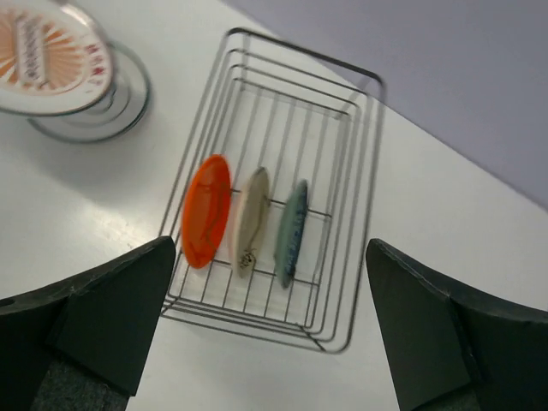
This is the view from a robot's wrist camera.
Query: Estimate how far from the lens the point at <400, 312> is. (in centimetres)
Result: roughly 10.8 cm
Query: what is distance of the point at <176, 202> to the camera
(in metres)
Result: roughly 0.500 m
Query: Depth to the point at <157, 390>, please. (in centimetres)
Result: roughly 43.7 cm
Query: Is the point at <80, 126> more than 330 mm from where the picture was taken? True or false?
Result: true
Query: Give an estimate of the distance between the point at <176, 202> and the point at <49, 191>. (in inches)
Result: roughly 6.6 in
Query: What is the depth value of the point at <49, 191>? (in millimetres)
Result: roughly 463 mm
